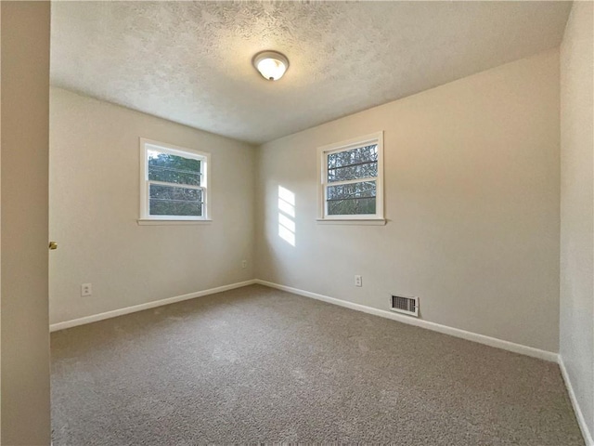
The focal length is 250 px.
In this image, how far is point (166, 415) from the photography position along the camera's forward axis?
1378 millimetres

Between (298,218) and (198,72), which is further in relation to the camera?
(298,218)

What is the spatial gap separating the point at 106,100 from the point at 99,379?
8.90ft

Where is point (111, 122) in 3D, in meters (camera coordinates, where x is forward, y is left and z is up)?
(2.82, 2.08, 1.13)

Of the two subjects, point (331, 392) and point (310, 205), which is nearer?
point (331, 392)

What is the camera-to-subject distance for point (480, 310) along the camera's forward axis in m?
2.24

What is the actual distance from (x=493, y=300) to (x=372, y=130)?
208 centimetres

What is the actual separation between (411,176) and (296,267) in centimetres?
201

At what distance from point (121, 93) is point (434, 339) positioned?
3.90 meters

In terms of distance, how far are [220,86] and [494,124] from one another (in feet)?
8.24

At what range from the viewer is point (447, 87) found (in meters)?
2.41

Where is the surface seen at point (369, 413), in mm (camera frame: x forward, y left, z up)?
(1395, -405, -1060)

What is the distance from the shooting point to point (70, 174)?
2562 millimetres

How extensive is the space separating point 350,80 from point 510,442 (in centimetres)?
272

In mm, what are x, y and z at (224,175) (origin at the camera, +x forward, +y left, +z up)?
(3926, 1140, 748)

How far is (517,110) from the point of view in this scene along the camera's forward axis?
206 cm

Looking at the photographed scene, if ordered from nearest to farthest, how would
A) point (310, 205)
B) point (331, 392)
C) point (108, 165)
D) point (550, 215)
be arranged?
point (331, 392) → point (550, 215) → point (108, 165) → point (310, 205)

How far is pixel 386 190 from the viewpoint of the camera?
2.84 metres

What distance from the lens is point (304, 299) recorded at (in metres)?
3.46

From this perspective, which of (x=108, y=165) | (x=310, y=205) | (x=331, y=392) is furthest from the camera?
(x=310, y=205)

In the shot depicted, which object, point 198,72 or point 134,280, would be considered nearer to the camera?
point 198,72

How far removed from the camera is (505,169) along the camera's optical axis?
6.95ft

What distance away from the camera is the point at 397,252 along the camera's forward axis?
9.02 ft
